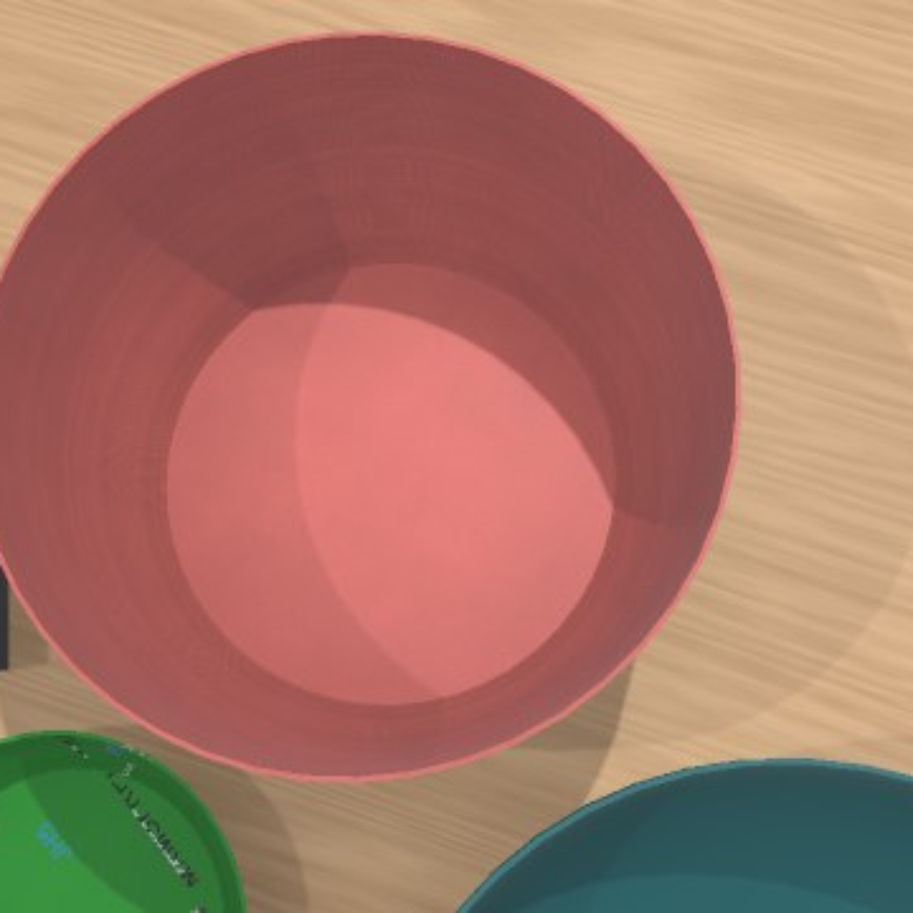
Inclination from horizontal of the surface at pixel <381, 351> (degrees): 0
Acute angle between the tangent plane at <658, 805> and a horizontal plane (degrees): 66
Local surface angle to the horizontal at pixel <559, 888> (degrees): 52
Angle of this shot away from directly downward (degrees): 12
